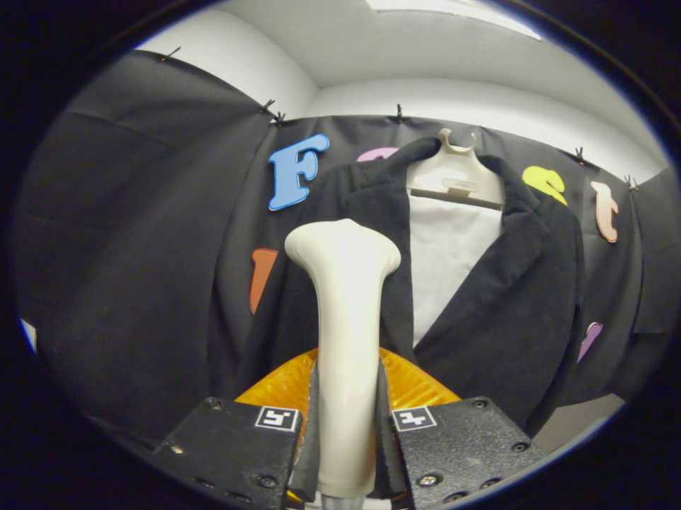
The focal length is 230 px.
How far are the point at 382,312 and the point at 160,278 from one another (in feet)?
1.999

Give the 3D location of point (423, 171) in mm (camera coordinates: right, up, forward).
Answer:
(100, 117, 247)

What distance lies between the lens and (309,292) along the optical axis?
218 millimetres

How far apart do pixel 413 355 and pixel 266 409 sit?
0.152m

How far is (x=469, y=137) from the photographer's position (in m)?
0.604

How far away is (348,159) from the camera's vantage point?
0.715 meters

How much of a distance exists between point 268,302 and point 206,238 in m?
0.510

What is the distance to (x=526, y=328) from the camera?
0.157 m

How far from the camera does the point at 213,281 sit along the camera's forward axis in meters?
0.627

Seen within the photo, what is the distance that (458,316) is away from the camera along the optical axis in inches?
6.95

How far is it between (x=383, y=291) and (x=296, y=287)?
0.088m

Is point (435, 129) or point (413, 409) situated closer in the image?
point (413, 409)

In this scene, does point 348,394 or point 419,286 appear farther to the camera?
point 419,286

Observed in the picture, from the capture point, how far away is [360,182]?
0.771 ft

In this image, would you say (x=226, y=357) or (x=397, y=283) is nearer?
(x=397, y=283)

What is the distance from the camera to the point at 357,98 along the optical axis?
1.122 m

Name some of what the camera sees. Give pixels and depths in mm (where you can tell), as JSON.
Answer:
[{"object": "cream garment steamer", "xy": [345, 319], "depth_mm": 116}, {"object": "pale hanger", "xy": [455, 176]}, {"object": "black cloth wall", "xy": [133, 269]}, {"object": "dark jacket", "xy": [516, 297], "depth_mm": 168}]

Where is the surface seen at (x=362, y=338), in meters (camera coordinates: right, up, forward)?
(0.011, -0.049, 0.111)
